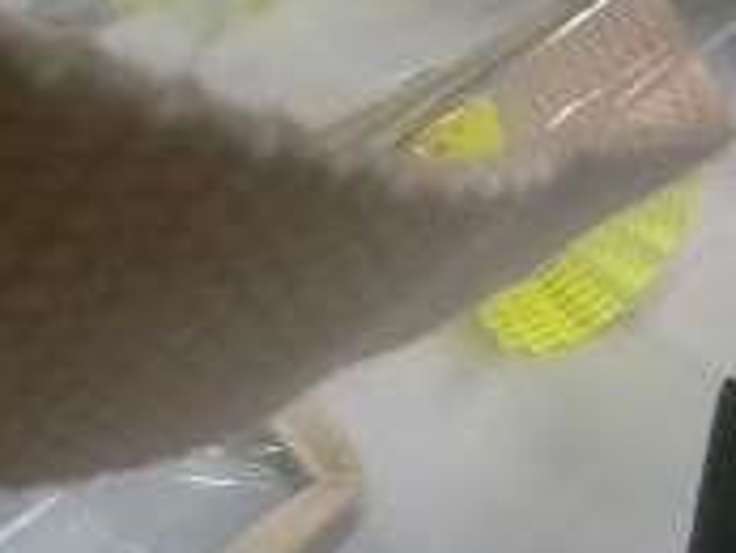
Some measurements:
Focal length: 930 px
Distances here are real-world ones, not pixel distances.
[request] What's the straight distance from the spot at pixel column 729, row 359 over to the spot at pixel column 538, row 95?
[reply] 136 millimetres
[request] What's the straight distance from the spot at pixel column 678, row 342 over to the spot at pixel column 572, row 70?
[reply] 131 millimetres
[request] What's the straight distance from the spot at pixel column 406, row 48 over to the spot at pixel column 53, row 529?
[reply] 223 millimetres
